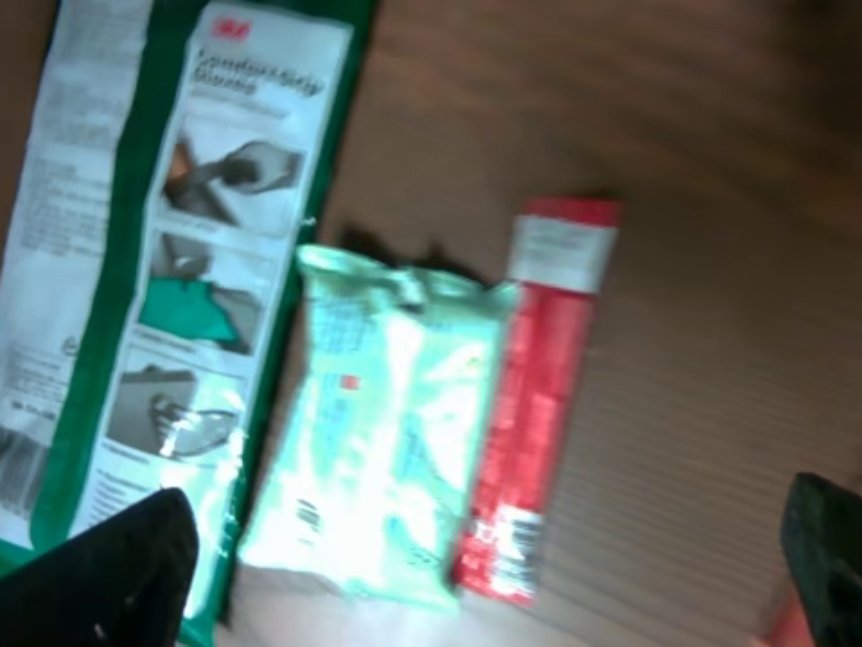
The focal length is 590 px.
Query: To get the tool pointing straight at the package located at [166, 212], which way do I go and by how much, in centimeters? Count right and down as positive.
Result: -12.3, -1.5
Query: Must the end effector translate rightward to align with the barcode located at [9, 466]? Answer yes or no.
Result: no
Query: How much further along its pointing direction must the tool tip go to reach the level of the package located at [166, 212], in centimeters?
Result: 15.2
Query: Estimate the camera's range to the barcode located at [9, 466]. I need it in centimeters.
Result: 24.2
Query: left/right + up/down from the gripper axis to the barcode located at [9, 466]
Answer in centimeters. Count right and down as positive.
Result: -19.7, 8.5
